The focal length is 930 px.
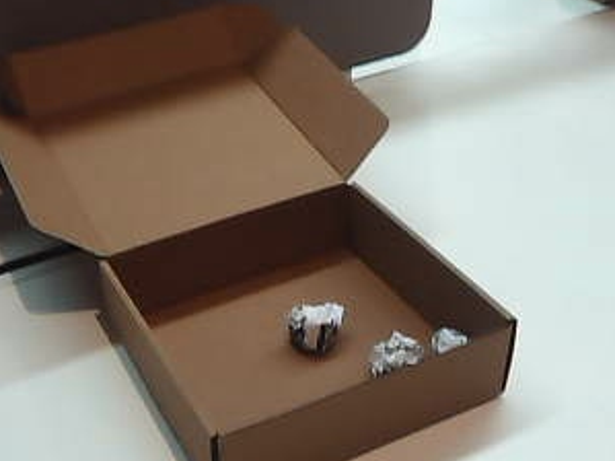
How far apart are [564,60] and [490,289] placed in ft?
1.305

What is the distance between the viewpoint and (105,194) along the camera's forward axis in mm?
693

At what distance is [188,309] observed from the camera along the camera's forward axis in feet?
2.235

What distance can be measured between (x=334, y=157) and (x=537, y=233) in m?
0.173

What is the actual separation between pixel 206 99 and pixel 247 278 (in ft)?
0.566

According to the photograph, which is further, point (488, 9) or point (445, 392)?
point (488, 9)

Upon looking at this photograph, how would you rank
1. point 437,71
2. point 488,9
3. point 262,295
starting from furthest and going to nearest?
1. point 488,9
2. point 437,71
3. point 262,295

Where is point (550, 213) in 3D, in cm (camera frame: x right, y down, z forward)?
(19.5, -1.5, 78.3)

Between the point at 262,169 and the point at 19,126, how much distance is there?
0.656ft

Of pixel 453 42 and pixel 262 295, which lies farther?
pixel 453 42

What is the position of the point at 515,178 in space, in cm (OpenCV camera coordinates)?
(17.8, -4.6, 82.7)

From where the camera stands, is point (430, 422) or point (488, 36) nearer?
point (430, 422)

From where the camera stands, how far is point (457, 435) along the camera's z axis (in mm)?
591

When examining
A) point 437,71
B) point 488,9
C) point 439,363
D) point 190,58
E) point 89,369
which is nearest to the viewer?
point 439,363

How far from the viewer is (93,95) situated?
0.782 m

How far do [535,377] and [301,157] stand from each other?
240 millimetres

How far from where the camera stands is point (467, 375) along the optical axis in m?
0.586

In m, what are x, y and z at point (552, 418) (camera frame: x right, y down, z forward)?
(0.150, 0.116, 0.604)

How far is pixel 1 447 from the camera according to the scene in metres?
0.578

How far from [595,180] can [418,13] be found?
0.266 m

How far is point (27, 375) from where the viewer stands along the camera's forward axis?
0.627 meters

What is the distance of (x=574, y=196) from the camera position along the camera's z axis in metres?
0.802

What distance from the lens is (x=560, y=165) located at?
0.842 meters
